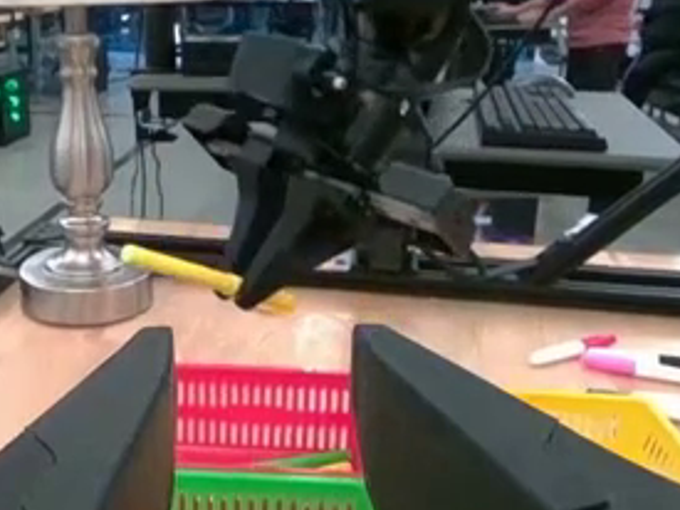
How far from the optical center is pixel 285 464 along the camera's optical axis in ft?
1.748

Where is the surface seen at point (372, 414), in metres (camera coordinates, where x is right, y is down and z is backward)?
(0.003, 0.019, -0.100)

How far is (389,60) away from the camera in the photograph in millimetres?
404

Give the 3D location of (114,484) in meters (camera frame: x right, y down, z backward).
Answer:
(-0.019, 0.019, -0.065)

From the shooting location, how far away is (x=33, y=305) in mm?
793

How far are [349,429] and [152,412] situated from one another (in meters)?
0.484

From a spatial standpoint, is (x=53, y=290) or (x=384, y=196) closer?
(x=384, y=196)

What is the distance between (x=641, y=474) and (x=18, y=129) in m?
5.165

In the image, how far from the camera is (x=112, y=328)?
2.582ft

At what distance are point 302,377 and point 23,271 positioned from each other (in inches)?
16.78

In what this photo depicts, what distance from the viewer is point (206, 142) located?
45.0 centimetres

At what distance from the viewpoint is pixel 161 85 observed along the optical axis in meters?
1.517

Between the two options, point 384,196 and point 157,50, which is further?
point 157,50

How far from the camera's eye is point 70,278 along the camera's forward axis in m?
0.821

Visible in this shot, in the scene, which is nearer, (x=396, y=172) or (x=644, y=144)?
(x=396, y=172)

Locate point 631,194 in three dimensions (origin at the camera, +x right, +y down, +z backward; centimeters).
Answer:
(29.2, -6.4, -89.4)

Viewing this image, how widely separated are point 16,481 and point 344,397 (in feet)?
1.627

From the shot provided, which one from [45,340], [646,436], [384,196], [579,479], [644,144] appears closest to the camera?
[579,479]

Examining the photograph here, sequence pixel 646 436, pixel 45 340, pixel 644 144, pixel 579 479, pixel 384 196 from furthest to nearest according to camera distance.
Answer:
pixel 644 144 → pixel 45 340 → pixel 646 436 → pixel 384 196 → pixel 579 479

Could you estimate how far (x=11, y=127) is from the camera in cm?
470.9

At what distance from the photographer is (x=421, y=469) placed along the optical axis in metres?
0.086

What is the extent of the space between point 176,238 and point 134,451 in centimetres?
93.8

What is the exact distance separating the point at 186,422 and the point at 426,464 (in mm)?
465
